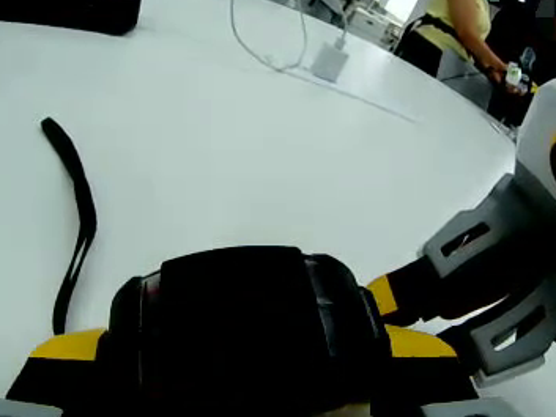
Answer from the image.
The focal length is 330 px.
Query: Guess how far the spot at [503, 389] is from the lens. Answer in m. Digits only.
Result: 0.196
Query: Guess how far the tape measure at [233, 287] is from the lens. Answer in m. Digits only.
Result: 0.081
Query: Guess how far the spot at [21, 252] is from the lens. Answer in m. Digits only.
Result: 0.135
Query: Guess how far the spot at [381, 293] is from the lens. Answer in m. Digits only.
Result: 0.155
